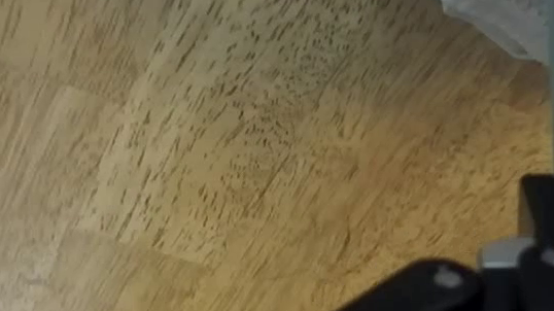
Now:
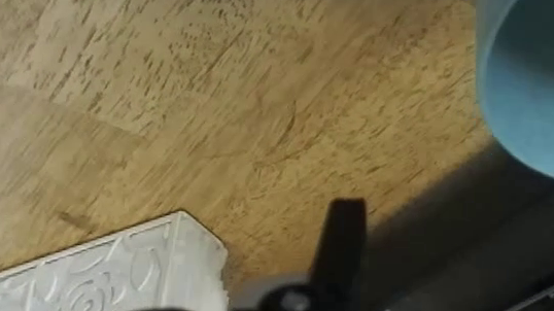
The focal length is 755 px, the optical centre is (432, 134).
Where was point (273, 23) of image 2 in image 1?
[316, 145]
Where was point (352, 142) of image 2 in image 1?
[411, 251]
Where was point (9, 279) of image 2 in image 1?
out of view
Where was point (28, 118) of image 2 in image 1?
[99, 258]
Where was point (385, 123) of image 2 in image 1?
[441, 229]
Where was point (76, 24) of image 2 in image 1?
[133, 167]
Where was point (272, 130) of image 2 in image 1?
[330, 247]
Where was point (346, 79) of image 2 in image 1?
[396, 191]
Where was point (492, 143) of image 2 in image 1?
out of view
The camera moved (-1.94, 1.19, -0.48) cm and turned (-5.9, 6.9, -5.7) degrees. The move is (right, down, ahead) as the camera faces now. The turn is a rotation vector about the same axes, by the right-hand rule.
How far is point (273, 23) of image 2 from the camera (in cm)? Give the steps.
In image 1: (316, 145)
Lens distortion: small
Without the rotation = (316, 145) rotated by (5.9, -6.9, 5.7) degrees = (223, 50)
Parallax in x = 223 - 273 = -50 px
Pixels from centre = 223 - 432 = -209 px
Depth = (focal length * move right - pixels from centre * move ahead) / parallax = (755 * (-1.94) - (-209) * (-0.48)) / (-50) = (-1464.7 - 100.32) / (-50) = -1565.02 / (-50) = 31.3 cm
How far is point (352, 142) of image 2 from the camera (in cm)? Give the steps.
In image 1: (411, 251)
Lens distortion: small
Without the rotation = (411, 251) rotated by (5.9, -6.9, 5.7) degrees = (312, 166)
Parallax in x = 312 - 352 = -40 px
Pixels from centre = 312 - 432 = -120 px
Depth = (focal length * move right - pixels from centre * move ahead) / parallax = (755 * (-1.94) - (-120) * (-0.48)) / (-40) = (-1464.7 - 57.6) / (-40) = -1522.3 / (-40) = 38.1 cm
